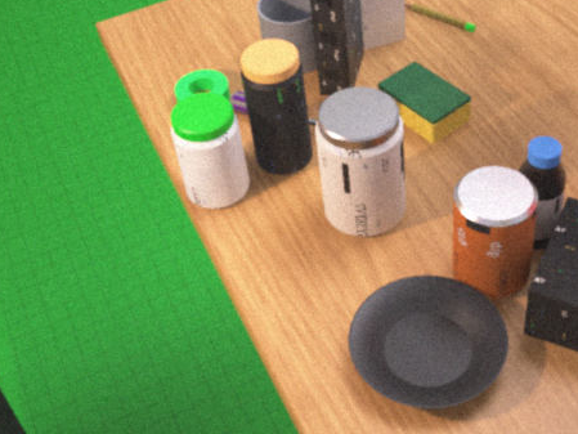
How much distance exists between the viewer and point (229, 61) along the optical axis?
1.173 metres

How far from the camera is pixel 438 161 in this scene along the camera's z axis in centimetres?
101.2

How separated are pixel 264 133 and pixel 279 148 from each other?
0.082 feet

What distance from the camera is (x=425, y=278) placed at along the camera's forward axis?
881mm

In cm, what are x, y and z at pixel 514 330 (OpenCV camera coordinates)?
(20.6, 10.3, 85.6)

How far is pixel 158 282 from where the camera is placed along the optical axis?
2.133m

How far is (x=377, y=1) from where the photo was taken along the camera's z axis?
1.112 metres

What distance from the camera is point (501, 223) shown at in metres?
0.801

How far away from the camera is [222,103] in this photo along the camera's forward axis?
0.943 meters

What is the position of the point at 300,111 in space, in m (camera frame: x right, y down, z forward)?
(0.012, -0.110, 0.966)

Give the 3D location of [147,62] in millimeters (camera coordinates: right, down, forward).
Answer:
(-181, -197, 1189)

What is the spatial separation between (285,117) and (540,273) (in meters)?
0.306

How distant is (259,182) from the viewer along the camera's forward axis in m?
1.021

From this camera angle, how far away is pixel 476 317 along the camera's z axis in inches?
33.66
